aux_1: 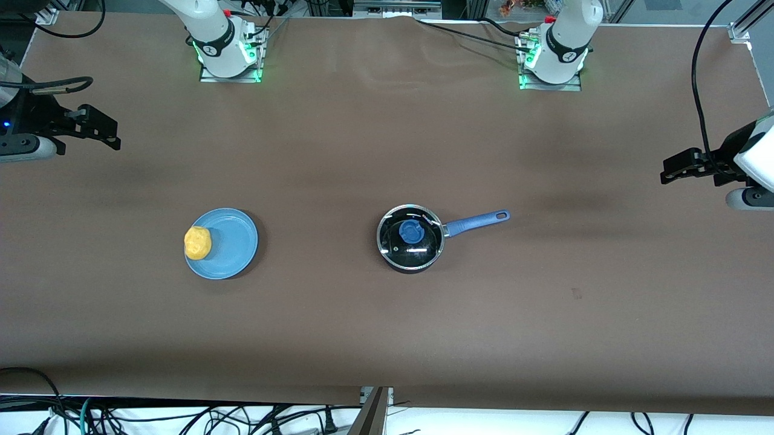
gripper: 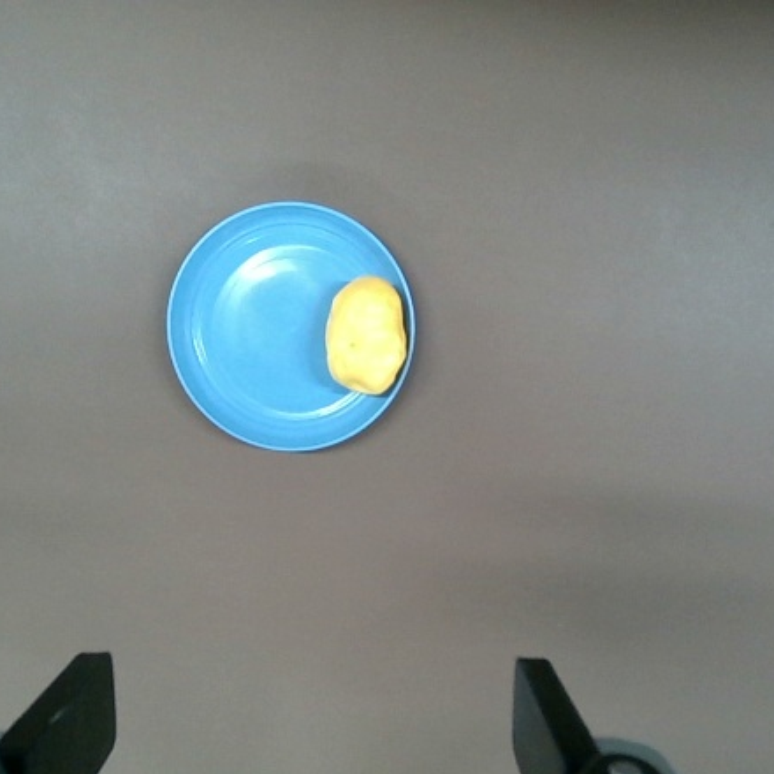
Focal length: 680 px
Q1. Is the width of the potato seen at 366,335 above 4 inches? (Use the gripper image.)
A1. No

